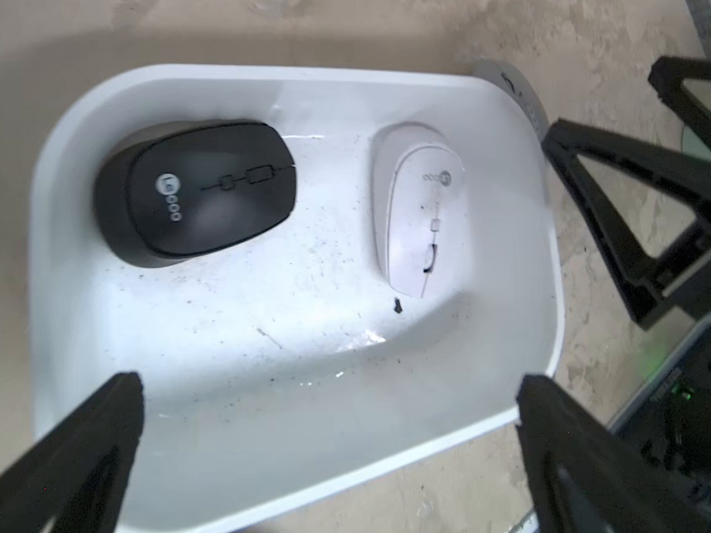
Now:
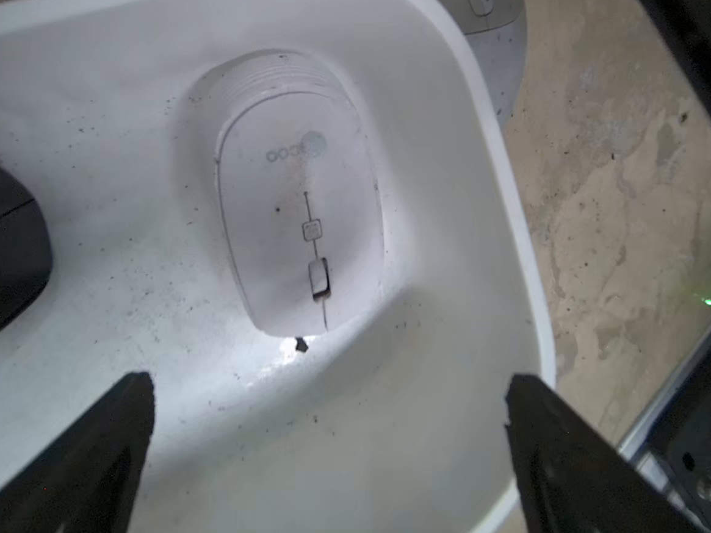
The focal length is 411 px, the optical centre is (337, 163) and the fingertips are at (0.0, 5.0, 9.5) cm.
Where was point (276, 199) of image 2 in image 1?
[422, 201]
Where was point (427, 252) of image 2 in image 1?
[481, 270]
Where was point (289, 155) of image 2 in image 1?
[434, 179]
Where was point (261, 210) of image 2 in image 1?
[413, 205]
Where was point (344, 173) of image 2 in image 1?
[456, 200]
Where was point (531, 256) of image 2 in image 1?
[560, 278]
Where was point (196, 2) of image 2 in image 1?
[399, 91]
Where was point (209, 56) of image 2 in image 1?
[391, 118]
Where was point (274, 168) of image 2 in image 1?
[425, 184]
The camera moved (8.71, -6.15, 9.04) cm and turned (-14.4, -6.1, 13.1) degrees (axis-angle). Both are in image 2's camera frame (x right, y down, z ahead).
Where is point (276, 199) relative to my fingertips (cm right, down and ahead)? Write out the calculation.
In image 1: (422, 201)
Lens distortion: small
With the camera's turn undone = (422, 201) rotated by (14.4, 6.1, -13.1) degrees = (465, 71)
Disparity in x = 465 - 276 = 189 px
Pixels from centre = 465 - 337 = 128 px
Depth = (focal length * move right - pixels from centre * move ahead) / disparity = (411 * 8.71 - 128 * 9.04) / 189 = (3579.81 - 1157.12) / 189 = 2422.69 / 189 = 12.8 cm
Right of the camera = (x - centre x) * depth / focal length = (276 - 337) * 12.8 / 411 = -1.9 cm
Down from the camera = (y - centre y) * depth / focal length = (199 - 163) * 12.8 / 411 = 1.1 cm
Offset = (right, down, depth) - fingertips = (-1.9, 1.1, 12.8) - (0.0, 5.0, 9.5) = (-1.9, -3.9, 3.3) cm
Between the fingers? no
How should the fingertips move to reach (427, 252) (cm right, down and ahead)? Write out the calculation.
In image 1: (481, 270)
Lens distortion: small
With the camera's turn undone = (481, 270) rotated by (14.4, 6.1, -13.1) degrees = (537, 127)
Disparity in y = 127 - 252 = -125 px
Pixels from centre = 127 - 163 = -36 px
Depth = (focal length * move down - pixels from centre * move ahead) / disparity = (411 * (-6.15) - (-36) * 9.04) / (-125) = (-2527.65 - (-325.44)) / (-125) = -2202.21 / (-125) = 17.6 cm
Right of the camera ≈ 3.9 cm
Down from the camera ≈ 3.6 cm
Offset = (right, down, depth) - fingertips = (3.9, 3.6, 17.6) - (0.0, 5.0, 9.5) = (3.9, -1.4, 8.1) cm
Between the fingers? no
